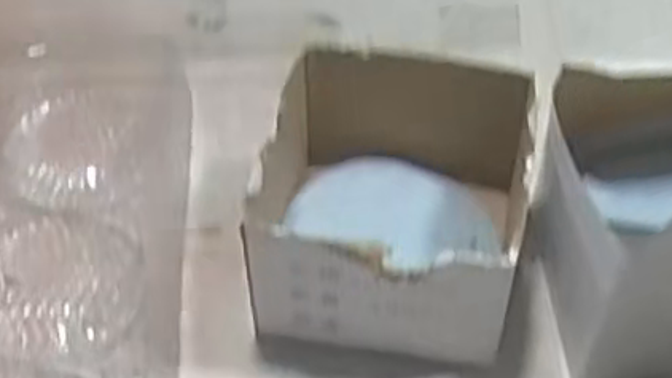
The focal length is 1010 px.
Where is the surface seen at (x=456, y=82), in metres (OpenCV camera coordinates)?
(0.069, -0.061, 0.573)

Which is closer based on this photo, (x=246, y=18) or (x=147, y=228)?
(x=147, y=228)

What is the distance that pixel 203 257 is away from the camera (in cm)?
59.3

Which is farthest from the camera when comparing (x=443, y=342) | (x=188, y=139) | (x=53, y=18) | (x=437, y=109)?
(x=53, y=18)

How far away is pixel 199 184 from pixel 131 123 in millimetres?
70

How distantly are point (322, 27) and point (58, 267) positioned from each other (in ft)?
0.90

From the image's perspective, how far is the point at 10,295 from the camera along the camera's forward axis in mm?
580

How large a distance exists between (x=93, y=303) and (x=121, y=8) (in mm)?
259

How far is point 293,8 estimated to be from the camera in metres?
0.77

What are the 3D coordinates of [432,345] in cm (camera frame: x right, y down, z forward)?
(5.1, 8.3, 53.1)

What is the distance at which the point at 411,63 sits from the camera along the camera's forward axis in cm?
57.4

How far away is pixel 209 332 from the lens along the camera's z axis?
56.4cm

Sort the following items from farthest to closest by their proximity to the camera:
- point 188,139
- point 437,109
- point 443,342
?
1. point 188,139
2. point 437,109
3. point 443,342

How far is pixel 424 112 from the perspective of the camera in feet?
1.93

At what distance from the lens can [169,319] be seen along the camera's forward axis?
0.57 m

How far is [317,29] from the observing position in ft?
2.46

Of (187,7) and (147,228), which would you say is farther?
(187,7)

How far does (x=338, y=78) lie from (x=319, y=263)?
0.448 feet

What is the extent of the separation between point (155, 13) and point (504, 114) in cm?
29.8

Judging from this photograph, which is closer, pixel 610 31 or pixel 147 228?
pixel 147 228

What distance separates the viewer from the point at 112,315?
56.9 cm

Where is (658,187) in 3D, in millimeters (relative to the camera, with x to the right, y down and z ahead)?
(175, -1, 536)

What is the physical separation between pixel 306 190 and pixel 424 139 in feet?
0.25
